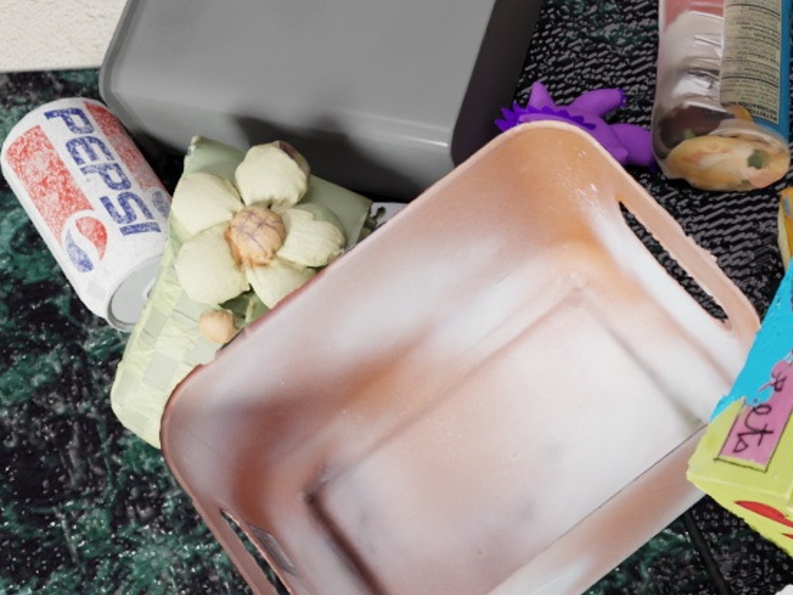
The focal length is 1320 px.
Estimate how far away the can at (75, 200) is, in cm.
80.2
